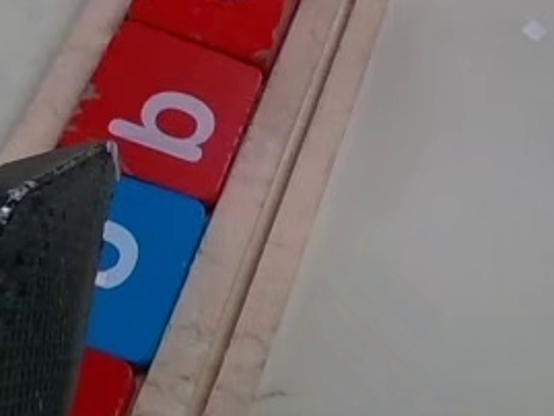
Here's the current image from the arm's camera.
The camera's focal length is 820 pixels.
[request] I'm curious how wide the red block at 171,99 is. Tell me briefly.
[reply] The breadth of the red block at 171,99 is about 3.1 cm.
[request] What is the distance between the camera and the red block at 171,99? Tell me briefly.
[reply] The distance between the lens and the red block at 171,99 is 15.7 cm.
